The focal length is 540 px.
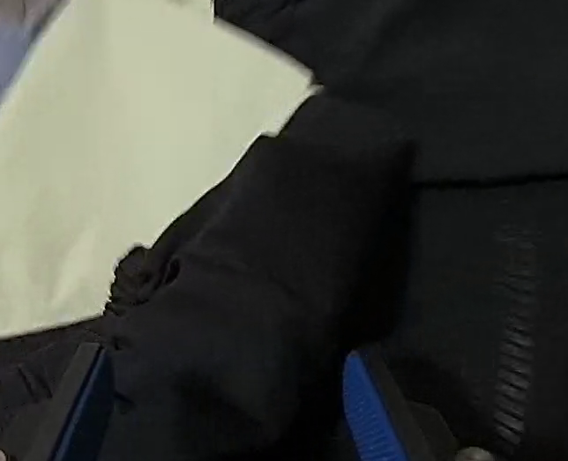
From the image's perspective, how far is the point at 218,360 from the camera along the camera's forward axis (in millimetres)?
123

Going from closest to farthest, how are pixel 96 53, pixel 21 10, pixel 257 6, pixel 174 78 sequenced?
pixel 257 6 < pixel 174 78 < pixel 96 53 < pixel 21 10

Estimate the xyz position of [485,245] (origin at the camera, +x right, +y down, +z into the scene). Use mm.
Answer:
(50, 4, 127)

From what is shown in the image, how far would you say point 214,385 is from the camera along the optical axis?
0.122 m

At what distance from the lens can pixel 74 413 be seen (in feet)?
0.287

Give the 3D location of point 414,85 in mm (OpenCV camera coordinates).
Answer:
(37, -40, 144)

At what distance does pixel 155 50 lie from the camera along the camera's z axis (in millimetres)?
258

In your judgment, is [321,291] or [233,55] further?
[233,55]

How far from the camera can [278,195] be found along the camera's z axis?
0.138 meters

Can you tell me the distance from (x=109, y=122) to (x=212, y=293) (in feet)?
0.549

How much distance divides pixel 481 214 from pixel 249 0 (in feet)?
0.464

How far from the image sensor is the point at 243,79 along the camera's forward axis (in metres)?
0.201

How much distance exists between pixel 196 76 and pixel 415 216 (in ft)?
0.419

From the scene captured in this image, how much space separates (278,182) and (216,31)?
11.9 centimetres

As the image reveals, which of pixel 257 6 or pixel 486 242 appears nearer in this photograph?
pixel 486 242

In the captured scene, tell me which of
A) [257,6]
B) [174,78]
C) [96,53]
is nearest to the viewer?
[257,6]

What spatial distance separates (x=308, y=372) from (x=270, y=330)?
1.4 cm

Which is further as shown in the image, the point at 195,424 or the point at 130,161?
the point at 130,161

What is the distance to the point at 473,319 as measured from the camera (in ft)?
0.404

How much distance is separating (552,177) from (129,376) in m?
0.113

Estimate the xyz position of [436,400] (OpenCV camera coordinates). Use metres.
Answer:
(0.037, 0.041, 0.123)

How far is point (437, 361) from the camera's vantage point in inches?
4.95

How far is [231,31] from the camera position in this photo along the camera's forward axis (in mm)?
219
